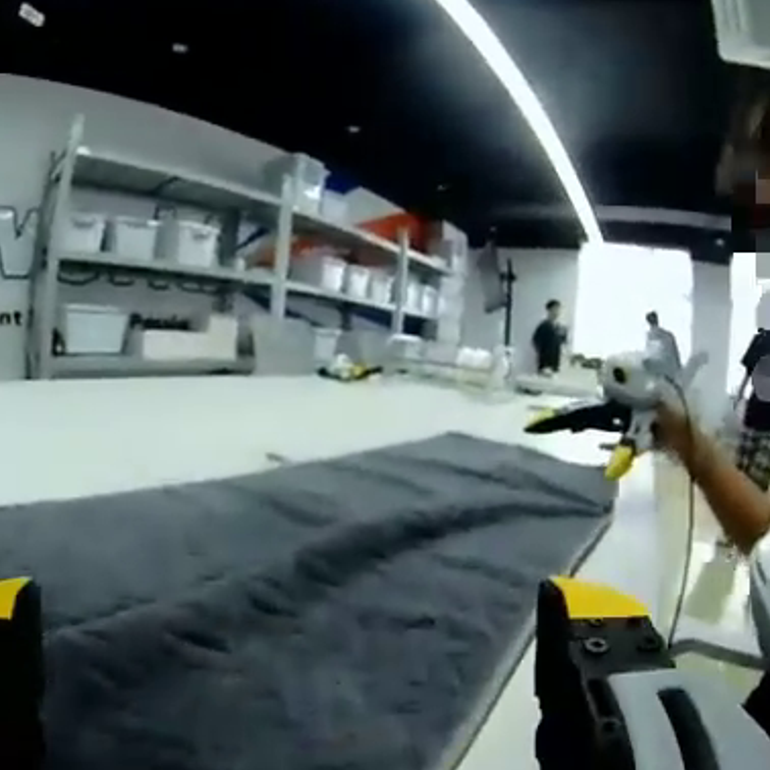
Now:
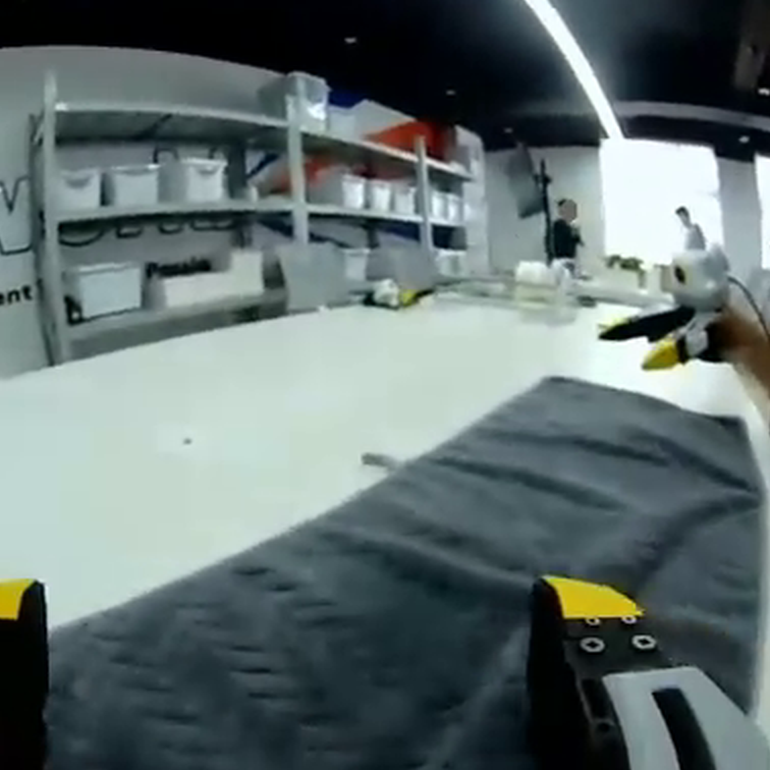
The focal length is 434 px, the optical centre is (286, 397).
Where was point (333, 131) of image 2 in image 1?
[324, 214]
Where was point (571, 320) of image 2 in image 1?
[502, 404]
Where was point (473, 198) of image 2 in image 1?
[449, 293]
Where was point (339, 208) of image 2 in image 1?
[315, 288]
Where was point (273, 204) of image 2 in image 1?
[256, 276]
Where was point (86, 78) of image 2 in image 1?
[109, 129]
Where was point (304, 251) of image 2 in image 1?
[277, 324]
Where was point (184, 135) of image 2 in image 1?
[186, 198]
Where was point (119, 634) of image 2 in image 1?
[79, 504]
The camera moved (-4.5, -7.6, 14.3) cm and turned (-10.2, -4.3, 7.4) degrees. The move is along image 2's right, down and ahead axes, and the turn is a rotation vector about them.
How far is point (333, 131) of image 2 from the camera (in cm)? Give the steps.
Same point in image 1: (324, 214)
Lens distortion: too large to triangulate
Depth ≈ 270.8 cm
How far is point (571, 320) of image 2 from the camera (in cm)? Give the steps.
Same point in image 1: (502, 404)
Lens distortion: too large to triangulate
Depth ≈ 103.1 cm
